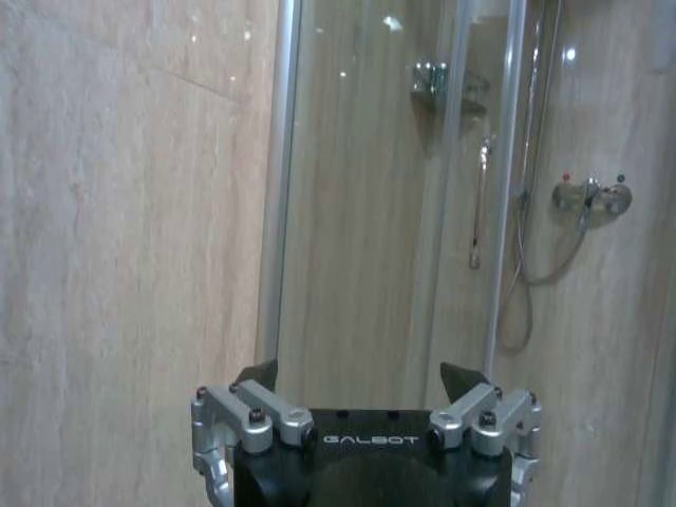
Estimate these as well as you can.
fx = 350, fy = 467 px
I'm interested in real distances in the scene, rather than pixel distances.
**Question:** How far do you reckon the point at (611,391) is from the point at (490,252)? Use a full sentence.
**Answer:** The estimated distance from the point at (490,252) to the point at (611,391) is 82 cm.

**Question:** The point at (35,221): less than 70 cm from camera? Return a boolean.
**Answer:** True

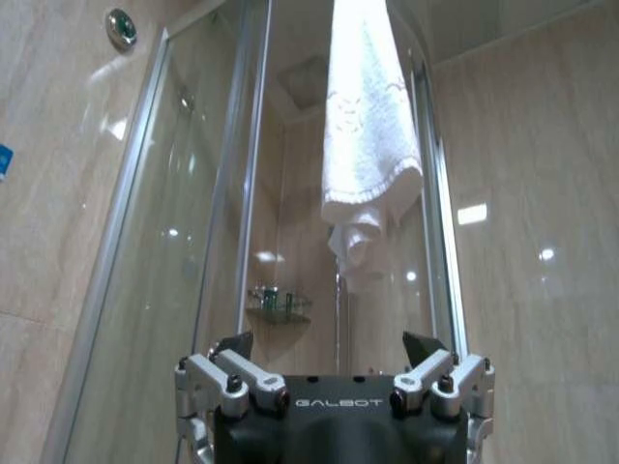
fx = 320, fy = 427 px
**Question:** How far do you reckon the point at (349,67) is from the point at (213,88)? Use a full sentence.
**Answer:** The estimated distance from the point at (213,88) to the point at (349,67) is 51 cm.

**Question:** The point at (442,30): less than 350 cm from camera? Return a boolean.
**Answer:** True

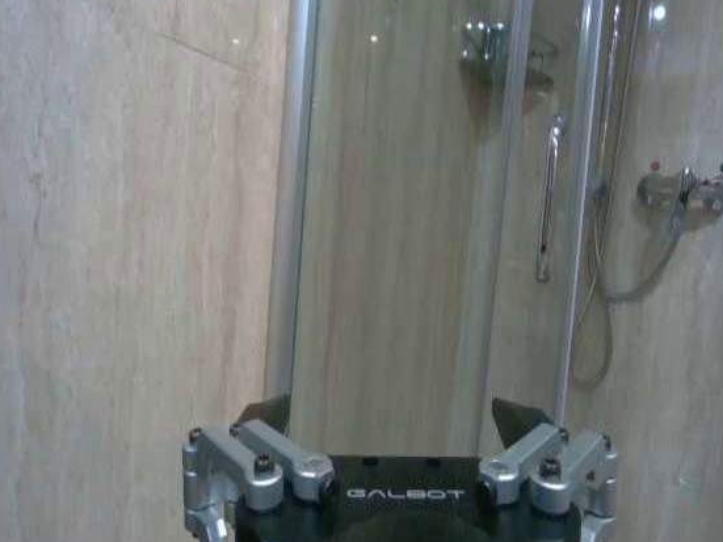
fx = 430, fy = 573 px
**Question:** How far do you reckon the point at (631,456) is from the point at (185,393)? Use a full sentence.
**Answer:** The estimated distance from the point at (185,393) to the point at (631,456) is 105 cm.

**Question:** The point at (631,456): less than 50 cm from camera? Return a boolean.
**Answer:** False

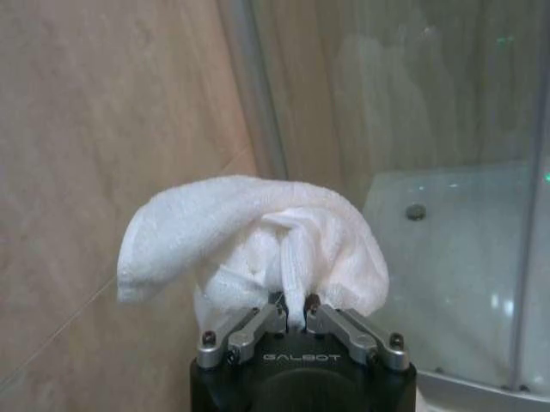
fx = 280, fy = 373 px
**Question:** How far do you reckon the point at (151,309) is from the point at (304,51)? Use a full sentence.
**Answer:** The estimated distance from the point at (304,51) to the point at (151,309) is 30 cm.

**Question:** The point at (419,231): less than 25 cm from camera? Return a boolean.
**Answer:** False

